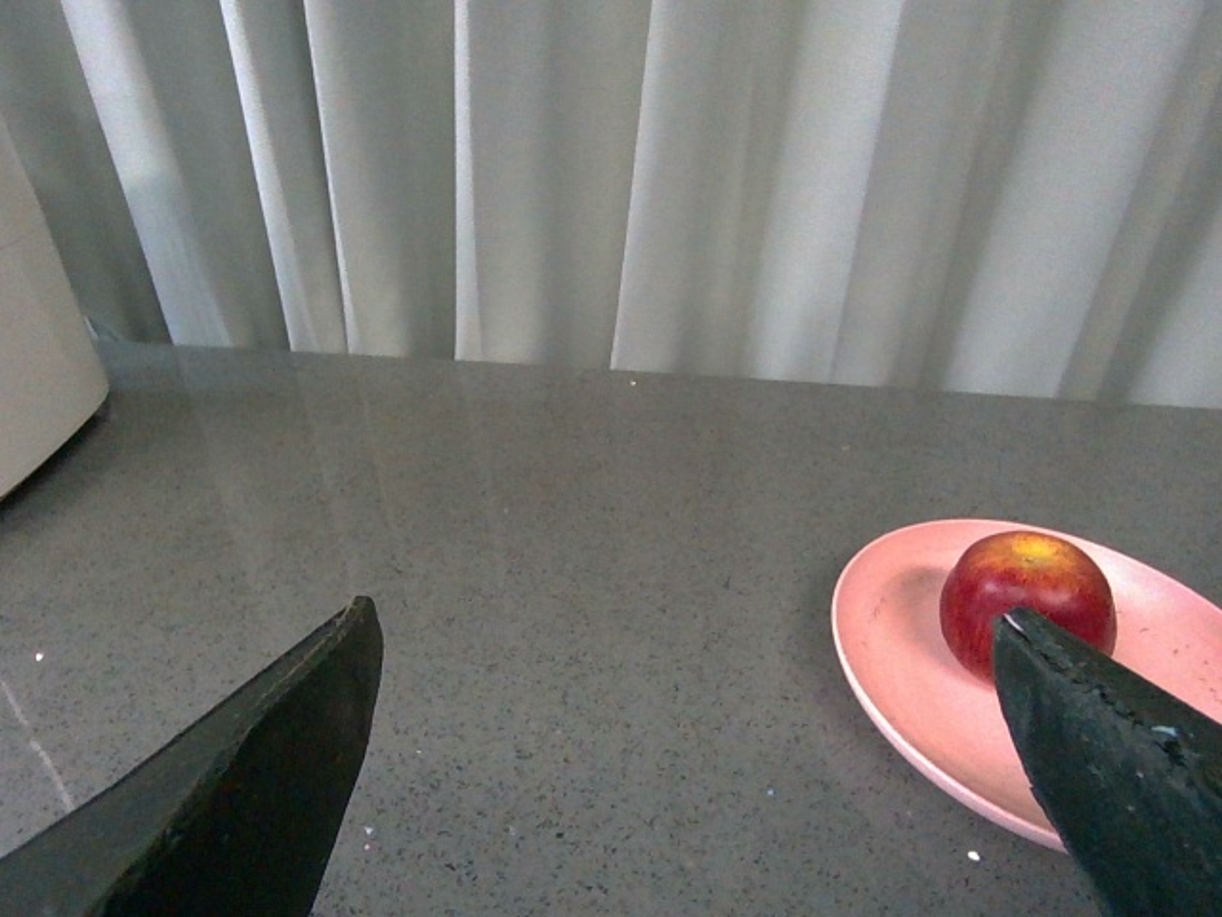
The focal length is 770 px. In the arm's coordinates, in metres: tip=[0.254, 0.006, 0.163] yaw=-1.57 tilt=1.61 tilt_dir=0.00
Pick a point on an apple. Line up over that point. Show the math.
Apple: at (1024, 587)
Spot straight below the gripper: below the picture
Gap right in the picture: about 0.196 m
Gap up in the picture: about 0.217 m
Picture right, in the arm's axes = (cos(yaw), sin(yaw)) = (cos(-1.57), sin(-1.57)) = (0.001, -1.000)
Picture up, in the arm's axes = (-sin(yaw), cos(yaw)) = (1.000, 0.001)
Move = gap right * picture right + gap up * picture up = 0.196 * (0.001, -1.000) + 0.217 * (1.000, 0.001) = (0.217, -0.196) m
Goal = tip + move = (0.254, 0.006) + (0.217, -0.196) = (0.471, -0.190) m
Length of the move = sqrt(0.217^2 + (-0.196)^2) = 0.292 m
Lined up already (within 0.02 m)? 0.292 >= 0.02, so no
